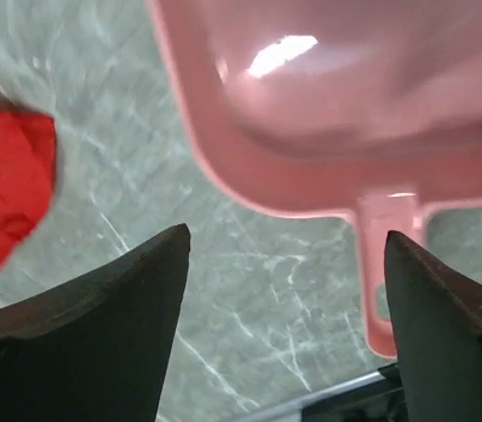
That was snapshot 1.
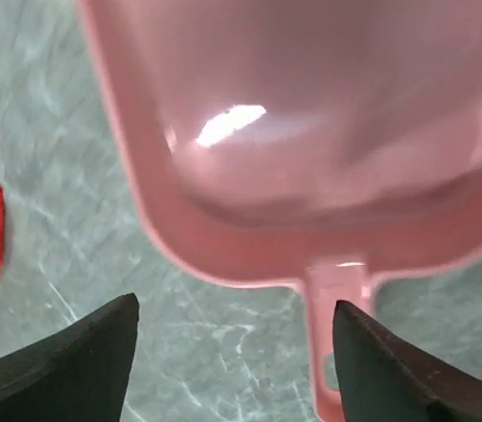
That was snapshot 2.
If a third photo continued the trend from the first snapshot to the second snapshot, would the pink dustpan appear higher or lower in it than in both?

lower

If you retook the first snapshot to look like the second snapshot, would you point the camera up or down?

up

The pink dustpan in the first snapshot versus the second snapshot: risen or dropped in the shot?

risen

